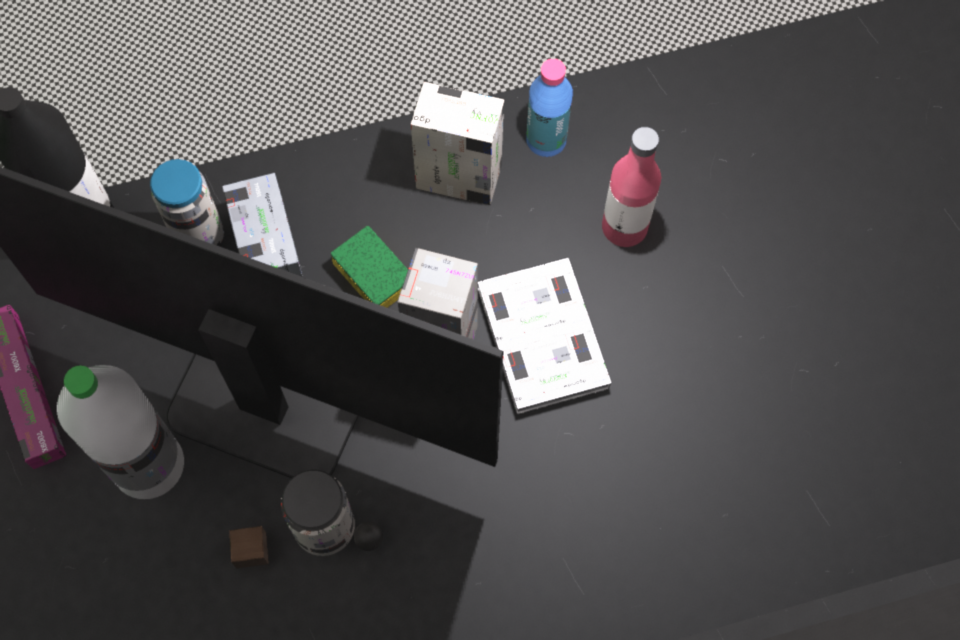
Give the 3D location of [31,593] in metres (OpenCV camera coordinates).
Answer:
(-0.526, 0.321, 1.605)

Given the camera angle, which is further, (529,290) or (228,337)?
(529,290)

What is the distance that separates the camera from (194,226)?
5.518ft

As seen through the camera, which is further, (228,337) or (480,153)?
(480,153)

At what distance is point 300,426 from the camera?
5.483 ft

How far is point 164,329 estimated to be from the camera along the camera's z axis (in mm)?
1581

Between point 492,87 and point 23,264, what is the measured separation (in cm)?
150.7

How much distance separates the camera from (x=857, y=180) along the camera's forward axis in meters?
1.810

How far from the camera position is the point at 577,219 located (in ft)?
5.863

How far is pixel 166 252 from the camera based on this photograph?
132.5 cm

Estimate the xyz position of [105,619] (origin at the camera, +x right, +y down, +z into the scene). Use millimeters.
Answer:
(-436, 349, 1594)

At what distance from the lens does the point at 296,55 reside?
2923 mm

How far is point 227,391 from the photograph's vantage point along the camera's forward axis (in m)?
1.687

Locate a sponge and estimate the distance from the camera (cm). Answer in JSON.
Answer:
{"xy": [370, 267], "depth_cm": 172.6}

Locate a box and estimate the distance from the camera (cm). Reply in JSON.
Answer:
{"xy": [26, 395], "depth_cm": 165.7}

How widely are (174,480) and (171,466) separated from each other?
39 mm

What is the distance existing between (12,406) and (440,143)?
0.607 meters

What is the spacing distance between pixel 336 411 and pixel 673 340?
1.414 feet
